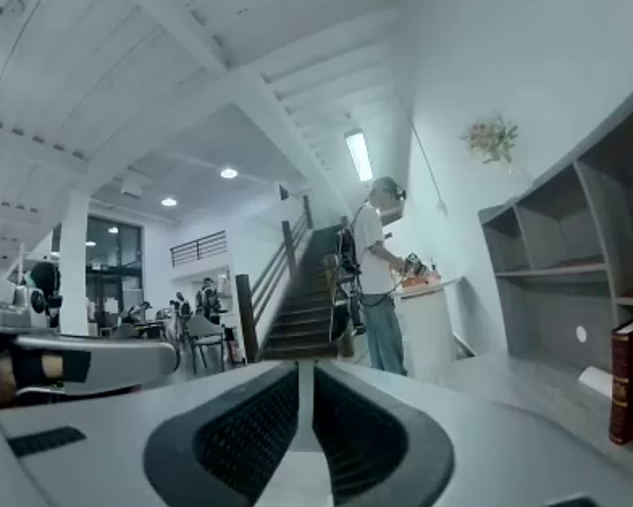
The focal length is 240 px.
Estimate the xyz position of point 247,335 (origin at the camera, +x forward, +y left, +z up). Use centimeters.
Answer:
(348.3, 102.4, -123.2)

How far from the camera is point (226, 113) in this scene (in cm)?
214.2

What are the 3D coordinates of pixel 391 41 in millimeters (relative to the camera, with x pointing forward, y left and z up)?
(1516, -616, 1697)

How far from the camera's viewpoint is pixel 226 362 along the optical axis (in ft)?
11.267

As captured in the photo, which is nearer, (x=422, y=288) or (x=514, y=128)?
(x=514, y=128)

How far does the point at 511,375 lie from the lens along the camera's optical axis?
0.681 metres

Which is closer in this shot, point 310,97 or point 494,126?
point 494,126

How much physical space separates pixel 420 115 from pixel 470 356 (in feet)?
6.995

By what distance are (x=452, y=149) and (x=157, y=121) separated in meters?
2.307

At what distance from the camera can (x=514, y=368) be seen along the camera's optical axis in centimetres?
71.8

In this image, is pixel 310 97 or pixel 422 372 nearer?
pixel 422 372

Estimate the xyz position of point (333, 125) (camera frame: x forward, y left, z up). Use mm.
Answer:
(2560, -199, 1465)

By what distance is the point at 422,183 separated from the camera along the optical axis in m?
2.470

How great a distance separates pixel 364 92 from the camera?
82.74 inches

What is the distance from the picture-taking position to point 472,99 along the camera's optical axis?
864 millimetres

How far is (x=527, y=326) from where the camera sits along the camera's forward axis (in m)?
0.805

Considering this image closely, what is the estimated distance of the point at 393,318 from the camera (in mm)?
1676

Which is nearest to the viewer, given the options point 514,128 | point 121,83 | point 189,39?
point 514,128

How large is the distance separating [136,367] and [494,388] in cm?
95.6

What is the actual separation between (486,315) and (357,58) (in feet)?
7.242

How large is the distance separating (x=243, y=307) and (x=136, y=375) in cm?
363.7

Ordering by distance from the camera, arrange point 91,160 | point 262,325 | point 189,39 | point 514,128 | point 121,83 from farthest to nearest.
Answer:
point 262,325 → point 91,160 → point 121,83 → point 189,39 → point 514,128

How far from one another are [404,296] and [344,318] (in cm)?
46.0
